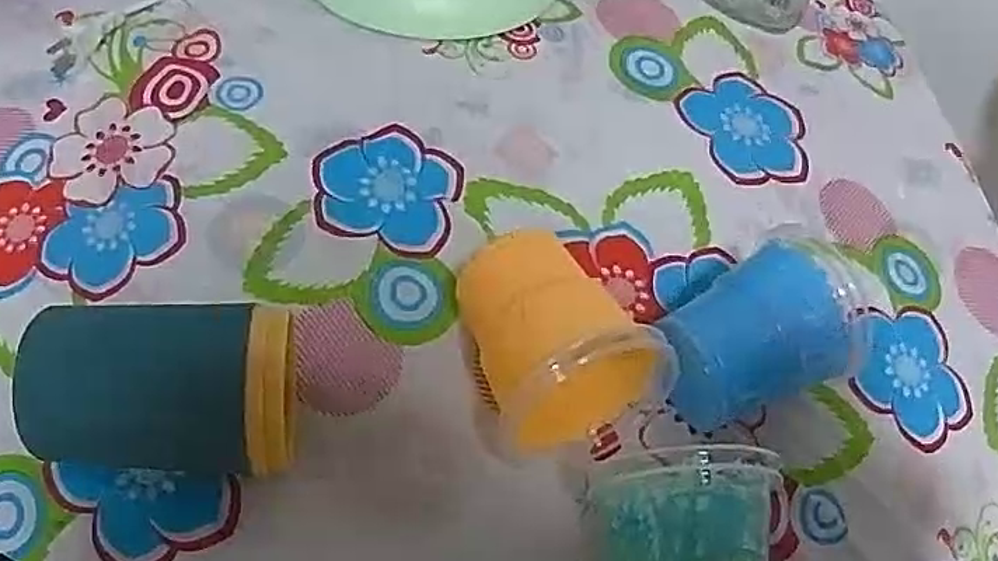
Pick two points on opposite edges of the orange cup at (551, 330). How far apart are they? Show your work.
Physical size ≈ 9.2 cm
Edge pixels: (499, 239), (605, 422)
Size in the image = √((605 − 499)² + (422 − 239)²) = 211 px
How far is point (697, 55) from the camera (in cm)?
50.7
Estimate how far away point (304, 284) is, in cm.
40.1
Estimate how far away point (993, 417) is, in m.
0.38
